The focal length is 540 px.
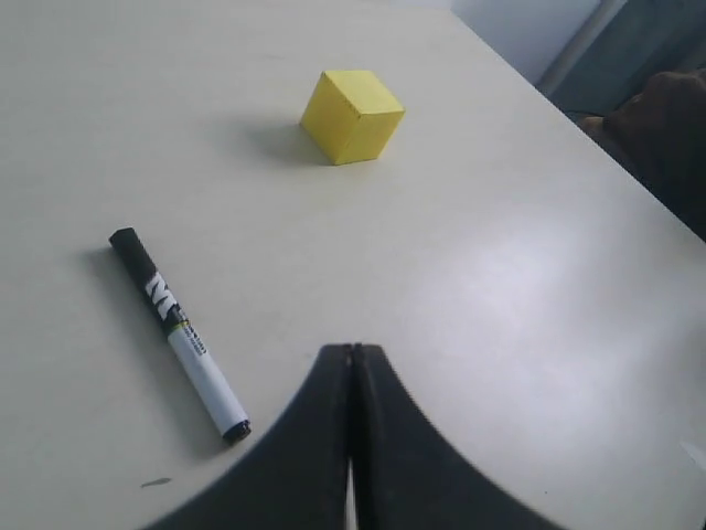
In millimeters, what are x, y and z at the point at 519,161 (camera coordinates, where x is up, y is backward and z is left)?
(95, -656, -202)

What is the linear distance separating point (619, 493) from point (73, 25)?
1.840 feet

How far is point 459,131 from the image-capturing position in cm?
64.6

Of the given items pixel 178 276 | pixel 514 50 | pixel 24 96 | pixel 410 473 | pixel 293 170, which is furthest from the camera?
pixel 514 50

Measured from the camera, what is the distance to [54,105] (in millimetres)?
401

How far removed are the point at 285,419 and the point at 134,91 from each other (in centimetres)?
43.0

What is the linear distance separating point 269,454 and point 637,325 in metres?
0.53

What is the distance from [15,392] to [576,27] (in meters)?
1.58

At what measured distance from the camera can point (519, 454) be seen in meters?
0.36

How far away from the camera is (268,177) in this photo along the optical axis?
0.45 m

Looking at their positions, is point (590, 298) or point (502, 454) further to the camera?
point (590, 298)

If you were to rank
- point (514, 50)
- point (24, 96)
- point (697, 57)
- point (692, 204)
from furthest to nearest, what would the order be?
point (697, 57), point (514, 50), point (692, 204), point (24, 96)

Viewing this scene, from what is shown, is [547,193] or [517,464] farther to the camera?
[547,193]

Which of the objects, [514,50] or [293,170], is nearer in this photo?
[293,170]

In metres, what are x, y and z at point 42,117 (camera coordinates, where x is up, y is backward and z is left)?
(0.087, -0.389, 0.219)

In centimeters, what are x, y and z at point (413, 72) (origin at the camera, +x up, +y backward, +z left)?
(21.9, -70.8, -8.1)

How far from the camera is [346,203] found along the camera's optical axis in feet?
1.52

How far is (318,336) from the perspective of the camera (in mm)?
355

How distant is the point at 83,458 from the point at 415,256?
281 millimetres

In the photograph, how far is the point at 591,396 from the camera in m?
0.42

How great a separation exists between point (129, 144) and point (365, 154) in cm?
20.6

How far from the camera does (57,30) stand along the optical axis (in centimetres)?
46.2

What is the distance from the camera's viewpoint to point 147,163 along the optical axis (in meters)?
0.40
